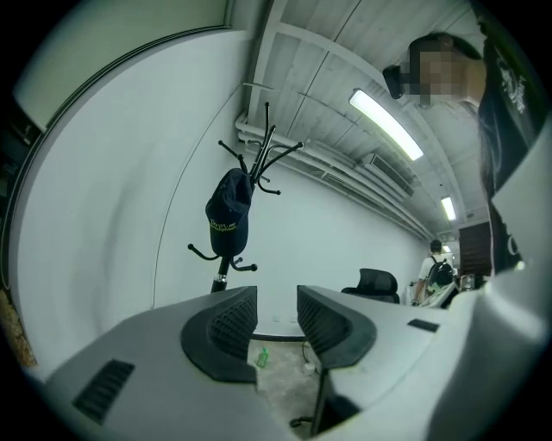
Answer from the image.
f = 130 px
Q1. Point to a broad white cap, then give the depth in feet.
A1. There isn't a broad white cap in this view.

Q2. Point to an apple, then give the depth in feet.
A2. I can't tell, because I don't see any apple.

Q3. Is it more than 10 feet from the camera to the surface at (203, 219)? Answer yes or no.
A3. No

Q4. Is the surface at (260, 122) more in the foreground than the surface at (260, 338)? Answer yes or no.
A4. No

